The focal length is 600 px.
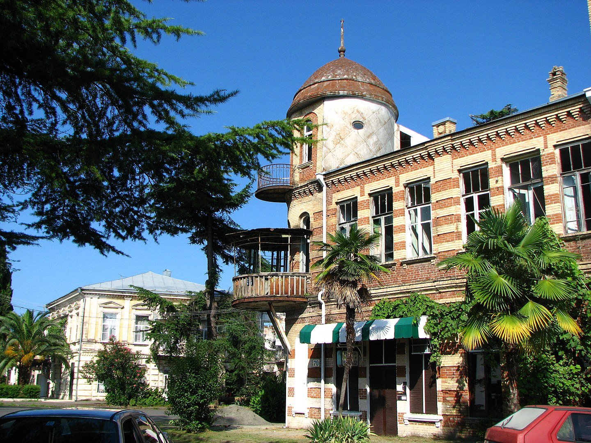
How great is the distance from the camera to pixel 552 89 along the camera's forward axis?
18859 millimetres

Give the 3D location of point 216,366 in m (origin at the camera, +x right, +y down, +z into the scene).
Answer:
(-2.95, 5.42, 22.48)

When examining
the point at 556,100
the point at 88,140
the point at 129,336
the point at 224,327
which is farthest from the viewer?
the point at 129,336

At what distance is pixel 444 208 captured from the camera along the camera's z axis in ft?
62.5

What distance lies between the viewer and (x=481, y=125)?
18438 millimetres

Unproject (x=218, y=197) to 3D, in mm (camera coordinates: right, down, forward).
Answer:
(-1053, -332, 8164)

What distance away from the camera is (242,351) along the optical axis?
37781 mm

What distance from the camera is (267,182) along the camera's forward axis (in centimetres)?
2506

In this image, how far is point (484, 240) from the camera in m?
13.7

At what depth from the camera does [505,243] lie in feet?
43.8

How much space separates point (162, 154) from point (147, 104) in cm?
68

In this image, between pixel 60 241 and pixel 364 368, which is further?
pixel 364 368

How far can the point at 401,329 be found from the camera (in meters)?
18.4

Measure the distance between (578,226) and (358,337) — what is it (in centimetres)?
762

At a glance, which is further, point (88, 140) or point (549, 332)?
point (549, 332)

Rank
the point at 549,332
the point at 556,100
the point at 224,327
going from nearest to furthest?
the point at 549,332 < the point at 556,100 < the point at 224,327

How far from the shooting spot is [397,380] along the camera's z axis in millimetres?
19250

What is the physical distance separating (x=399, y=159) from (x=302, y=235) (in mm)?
4970

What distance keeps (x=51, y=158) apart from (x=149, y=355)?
39.4 m

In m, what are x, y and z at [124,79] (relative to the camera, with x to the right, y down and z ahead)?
(-2.01, -1.67, 7.05)

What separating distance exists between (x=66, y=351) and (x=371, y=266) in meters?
36.8

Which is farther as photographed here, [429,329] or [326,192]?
[326,192]

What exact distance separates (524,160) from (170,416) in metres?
21.0
